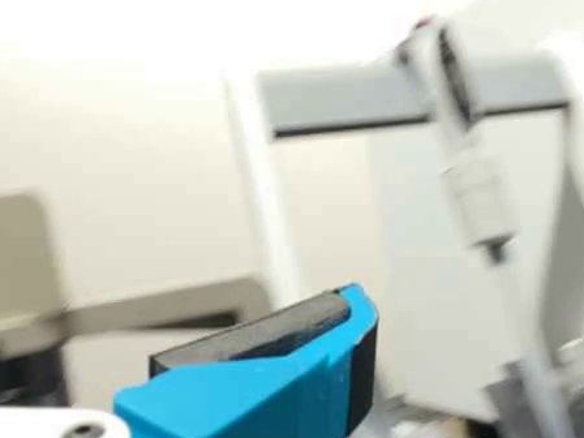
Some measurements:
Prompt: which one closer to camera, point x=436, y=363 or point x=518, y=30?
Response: Point x=518, y=30.

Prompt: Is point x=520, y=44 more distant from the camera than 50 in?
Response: No.

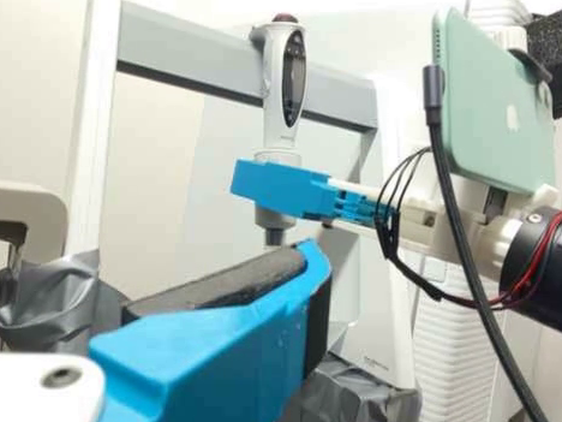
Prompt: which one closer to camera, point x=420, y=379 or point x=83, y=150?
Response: Point x=83, y=150.

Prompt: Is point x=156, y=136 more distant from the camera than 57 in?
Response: No.

